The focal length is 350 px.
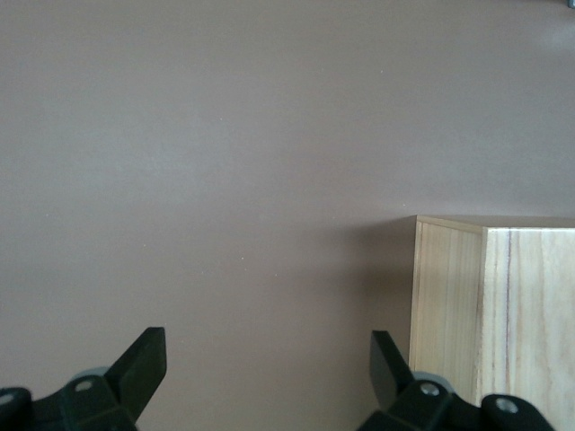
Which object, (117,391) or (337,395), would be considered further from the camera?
(337,395)

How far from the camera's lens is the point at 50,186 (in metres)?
0.60

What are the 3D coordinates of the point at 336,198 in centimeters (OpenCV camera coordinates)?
(8.2, -3.6, 61.9)

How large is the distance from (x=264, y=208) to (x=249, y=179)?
5.8cm

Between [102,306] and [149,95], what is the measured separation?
38.0 centimetres

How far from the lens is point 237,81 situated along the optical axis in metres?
0.60

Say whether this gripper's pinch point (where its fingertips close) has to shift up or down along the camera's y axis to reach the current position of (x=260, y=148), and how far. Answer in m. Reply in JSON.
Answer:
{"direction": "up", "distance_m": 0.185}

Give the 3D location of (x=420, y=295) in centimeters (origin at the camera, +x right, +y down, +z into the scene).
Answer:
(22.8, 13.4, 60.9)

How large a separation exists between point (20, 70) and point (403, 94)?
0.66 m

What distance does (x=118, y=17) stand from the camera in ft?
1.91

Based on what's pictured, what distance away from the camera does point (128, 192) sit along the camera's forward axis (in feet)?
1.98

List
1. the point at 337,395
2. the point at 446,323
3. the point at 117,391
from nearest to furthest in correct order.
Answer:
1. the point at 117,391
2. the point at 446,323
3. the point at 337,395

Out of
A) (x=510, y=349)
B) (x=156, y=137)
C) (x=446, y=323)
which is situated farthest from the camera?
(x=156, y=137)

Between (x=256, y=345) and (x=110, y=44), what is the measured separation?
58.1 centimetres

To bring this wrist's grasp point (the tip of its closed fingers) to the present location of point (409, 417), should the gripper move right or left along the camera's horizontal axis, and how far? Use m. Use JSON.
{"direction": "right", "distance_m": 0.040}

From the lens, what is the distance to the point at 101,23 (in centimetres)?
58.3

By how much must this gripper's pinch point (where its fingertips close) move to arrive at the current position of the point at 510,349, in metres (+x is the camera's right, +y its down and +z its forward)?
(0.282, 0.099, 0.261)

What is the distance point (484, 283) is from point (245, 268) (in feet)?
1.23

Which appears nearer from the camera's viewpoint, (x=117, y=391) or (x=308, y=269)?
(x=117, y=391)

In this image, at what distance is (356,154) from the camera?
0.61 meters

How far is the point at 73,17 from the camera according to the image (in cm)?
58.0

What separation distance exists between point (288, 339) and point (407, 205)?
32.5cm

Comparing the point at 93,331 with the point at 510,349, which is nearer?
the point at 510,349

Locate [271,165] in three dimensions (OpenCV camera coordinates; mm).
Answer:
(-32, -94, 610)

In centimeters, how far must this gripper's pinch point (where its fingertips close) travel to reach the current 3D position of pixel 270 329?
48.7

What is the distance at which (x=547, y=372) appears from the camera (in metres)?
0.43

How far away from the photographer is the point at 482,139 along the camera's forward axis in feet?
2.04
